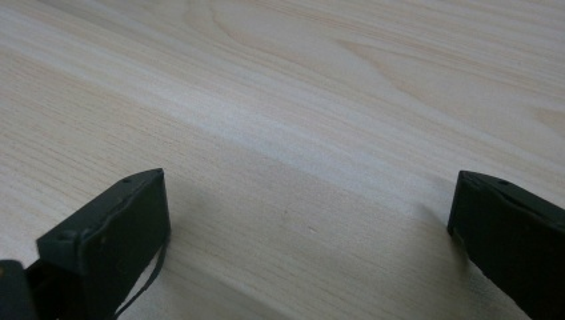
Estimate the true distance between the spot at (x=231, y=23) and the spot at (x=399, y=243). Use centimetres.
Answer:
Close to 12.5 centimetres.
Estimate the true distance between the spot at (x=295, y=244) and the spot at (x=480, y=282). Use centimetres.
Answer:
Close to 5.9 centimetres.
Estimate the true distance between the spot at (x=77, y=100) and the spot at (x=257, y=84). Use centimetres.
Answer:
Close to 7.7 centimetres.
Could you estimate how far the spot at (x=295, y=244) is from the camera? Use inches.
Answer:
3.8 inches, roughly.
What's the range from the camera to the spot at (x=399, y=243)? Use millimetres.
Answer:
Depth: 96 millimetres.
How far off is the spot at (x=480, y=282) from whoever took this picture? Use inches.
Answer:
Maybe 3.5 inches.
